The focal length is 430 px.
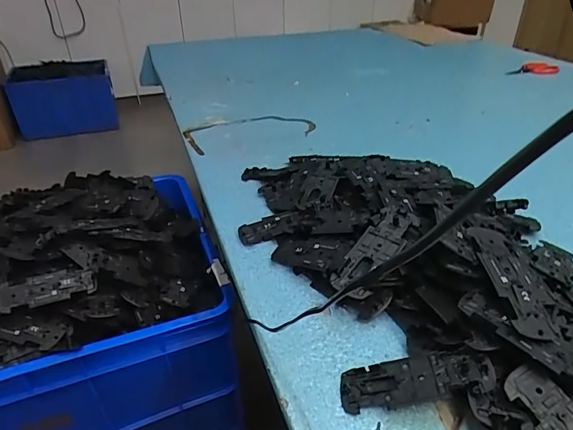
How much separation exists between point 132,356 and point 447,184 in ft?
1.70

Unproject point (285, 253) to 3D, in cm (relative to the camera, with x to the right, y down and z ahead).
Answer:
(-0.1, 4.7, 52.1)

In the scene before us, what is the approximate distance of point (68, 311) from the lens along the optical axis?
0.61 m

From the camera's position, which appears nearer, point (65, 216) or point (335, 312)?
point (335, 312)

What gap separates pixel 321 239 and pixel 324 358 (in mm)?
152

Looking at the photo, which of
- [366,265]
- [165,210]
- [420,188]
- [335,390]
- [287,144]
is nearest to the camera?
[335,390]

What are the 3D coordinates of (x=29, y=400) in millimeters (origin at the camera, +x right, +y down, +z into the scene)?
(-348, 251, 577)

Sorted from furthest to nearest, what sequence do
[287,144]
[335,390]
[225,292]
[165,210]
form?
[287,144] → [165,210] → [225,292] → [335,390]

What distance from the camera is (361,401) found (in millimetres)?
358

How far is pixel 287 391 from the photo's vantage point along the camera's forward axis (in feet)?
1.23

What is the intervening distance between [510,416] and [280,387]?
0.19 meters

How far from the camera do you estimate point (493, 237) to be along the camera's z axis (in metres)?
0.42

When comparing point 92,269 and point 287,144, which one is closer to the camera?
point 92,269

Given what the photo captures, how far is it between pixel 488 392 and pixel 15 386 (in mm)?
569

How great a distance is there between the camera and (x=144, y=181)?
0.99 meters

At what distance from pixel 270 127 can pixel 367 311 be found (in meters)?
0.59

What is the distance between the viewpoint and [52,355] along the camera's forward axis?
0.56 m

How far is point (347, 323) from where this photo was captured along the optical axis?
441 millimetres

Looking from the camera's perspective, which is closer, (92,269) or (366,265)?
(366,265)

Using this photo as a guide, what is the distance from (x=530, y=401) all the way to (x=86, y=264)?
1.941ft

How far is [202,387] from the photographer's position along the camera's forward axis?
2.341ft

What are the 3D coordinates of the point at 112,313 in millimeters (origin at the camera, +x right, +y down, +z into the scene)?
(-248, 141, 610)

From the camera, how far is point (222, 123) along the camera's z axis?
0.92 metres
